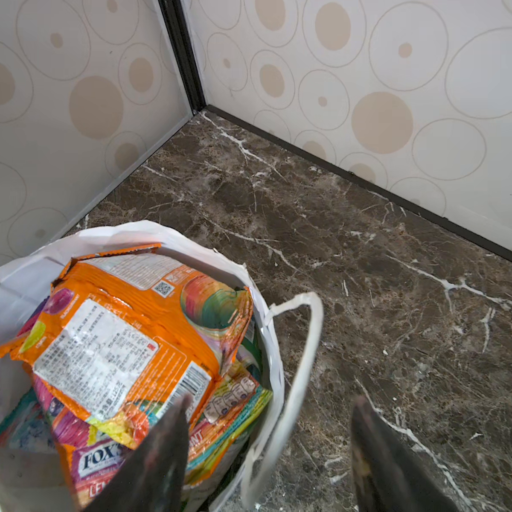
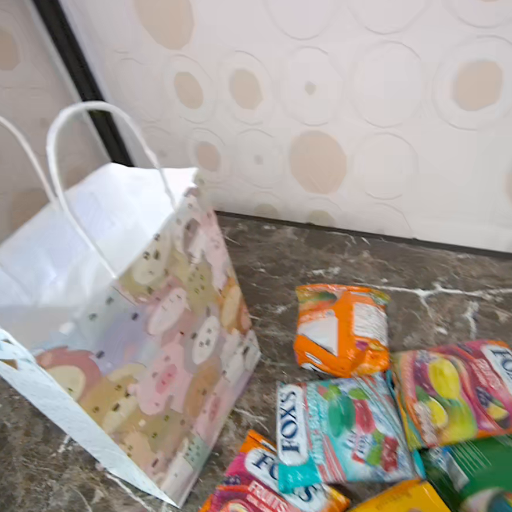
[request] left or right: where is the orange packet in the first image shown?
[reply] left
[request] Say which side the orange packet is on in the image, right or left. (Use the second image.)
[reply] right
